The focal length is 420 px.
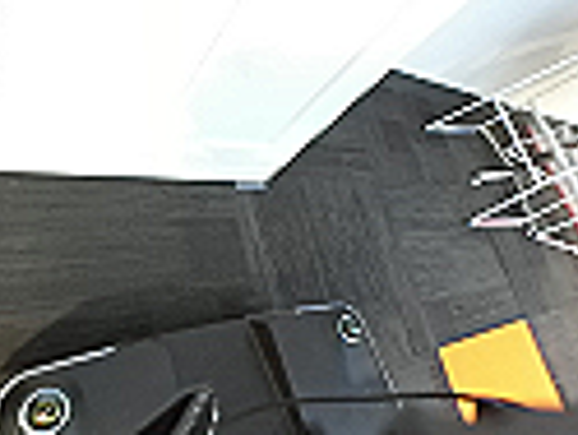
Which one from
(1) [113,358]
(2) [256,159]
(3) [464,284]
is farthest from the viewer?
(3) [464,284]

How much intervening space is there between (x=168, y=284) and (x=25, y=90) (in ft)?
1.56

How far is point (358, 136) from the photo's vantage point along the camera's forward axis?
161.8cm

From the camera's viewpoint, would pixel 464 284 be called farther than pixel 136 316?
Yes

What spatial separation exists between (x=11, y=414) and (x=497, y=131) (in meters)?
2.53

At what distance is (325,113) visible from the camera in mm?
978

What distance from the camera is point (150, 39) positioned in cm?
63.2

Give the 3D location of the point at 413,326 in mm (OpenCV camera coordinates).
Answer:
(398, 349, 1339)

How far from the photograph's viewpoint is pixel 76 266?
0.82m

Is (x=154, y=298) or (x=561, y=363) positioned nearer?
(x=154, y=298)

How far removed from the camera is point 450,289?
5.045ft

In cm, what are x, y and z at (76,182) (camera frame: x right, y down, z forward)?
(-47.1, -7.7, 89.6)

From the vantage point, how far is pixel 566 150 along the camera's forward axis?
78.49 inches

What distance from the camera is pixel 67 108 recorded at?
0.71 metres

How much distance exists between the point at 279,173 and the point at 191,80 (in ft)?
1.87

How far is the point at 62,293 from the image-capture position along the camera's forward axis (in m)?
0.79

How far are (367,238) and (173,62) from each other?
0.90 metres

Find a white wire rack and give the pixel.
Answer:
(543,173)
